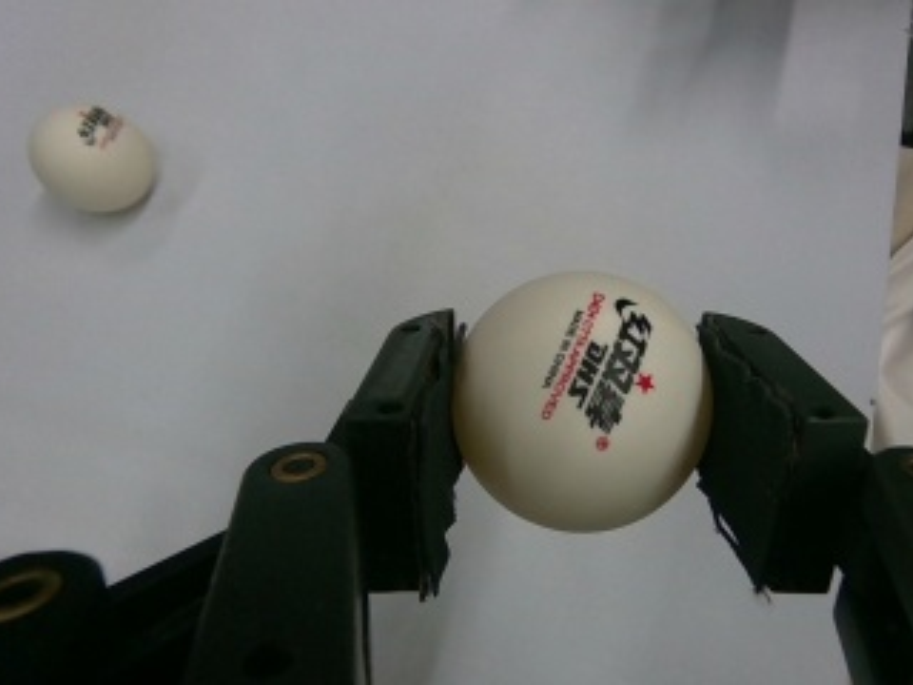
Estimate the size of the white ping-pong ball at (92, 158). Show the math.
Actual size ~ 3.7 cm
Edge pixels: (92, 107), (92, 209)
Size in the image = 209 - 107 = 102 px
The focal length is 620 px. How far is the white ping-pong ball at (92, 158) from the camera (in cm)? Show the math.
Depth = focal length * actual size / size in the image = 620 * 3.7 / 102 = 22.5 cm
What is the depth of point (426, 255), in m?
0.250
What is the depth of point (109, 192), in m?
0.231
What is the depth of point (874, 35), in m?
0.300
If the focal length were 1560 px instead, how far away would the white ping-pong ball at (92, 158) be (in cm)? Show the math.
Depth = focal length * actual size / size in the image = 1560 * 3.7 / 102 = 56.6 cm
